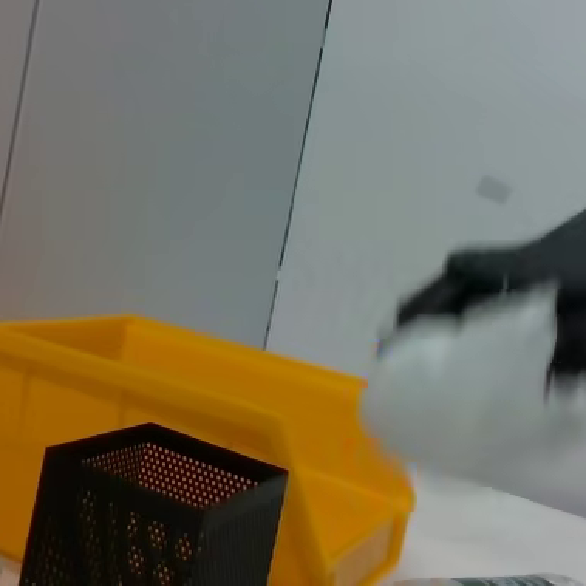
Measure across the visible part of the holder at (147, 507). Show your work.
Actual size ≈ 9.5 cm
Edge pixels: (34, 504), (283, 504)
Size in the image = 283 - 34 = 249 px
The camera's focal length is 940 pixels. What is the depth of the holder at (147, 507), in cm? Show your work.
Distance = focal length * actual size / size in the image = 940 * 9.5 / 249 = 35.9 cm
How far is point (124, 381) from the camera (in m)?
0.469
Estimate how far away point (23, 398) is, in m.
0.496
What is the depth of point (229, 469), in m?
0.387
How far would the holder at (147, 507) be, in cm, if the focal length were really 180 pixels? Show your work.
Distance = focal length * actual size / size in the image = 180 * 9.5 / 249 = 6.9 cm
